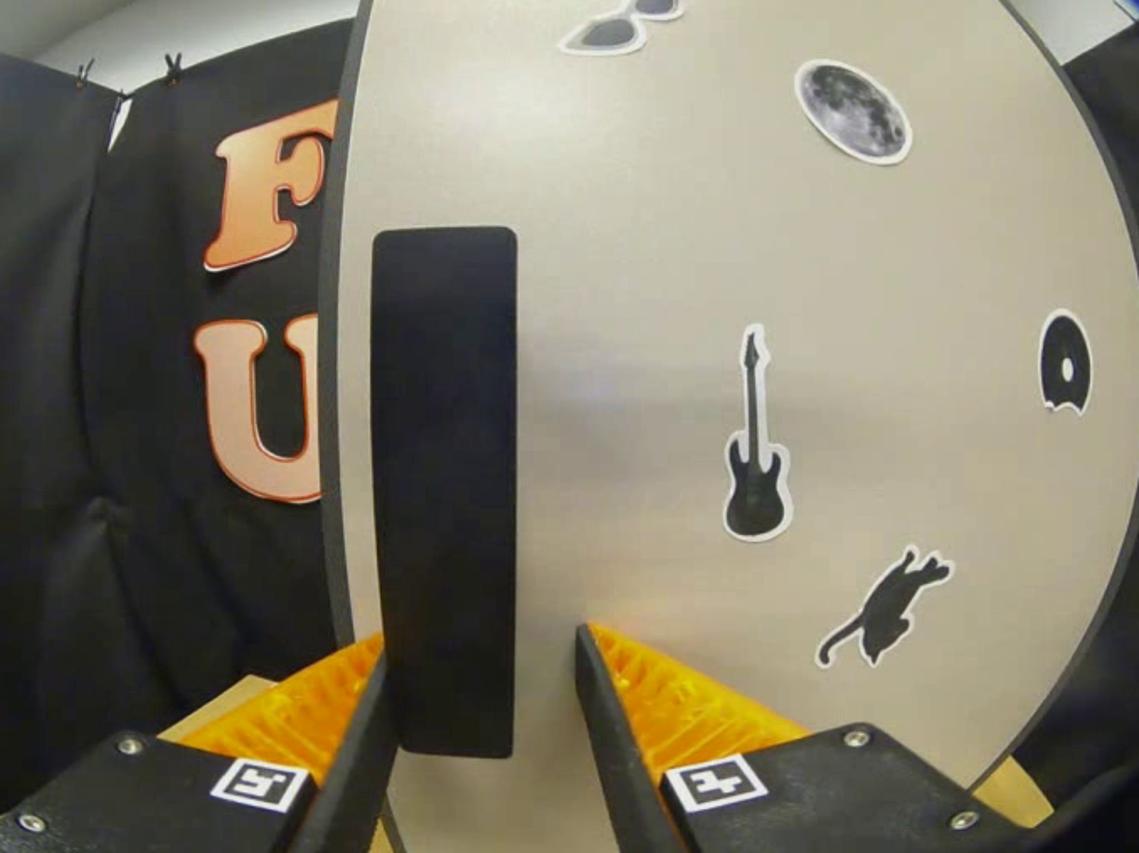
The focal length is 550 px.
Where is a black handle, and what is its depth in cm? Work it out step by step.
Location: (445, 485)
Opposite edges: (374, 492), (515, 492)
Apparent size = 515 - 374 = 141 px
True size ≈ 3.2 cm
Distance from the camera = focal length * true size / apparent size = 550 * 3.2 / 141 = 12.5 cm
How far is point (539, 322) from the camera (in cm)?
14.3
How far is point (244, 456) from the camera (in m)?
0.822
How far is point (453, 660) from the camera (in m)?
0.123
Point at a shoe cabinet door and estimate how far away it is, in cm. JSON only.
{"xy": [751, 285], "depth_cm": 13.8}
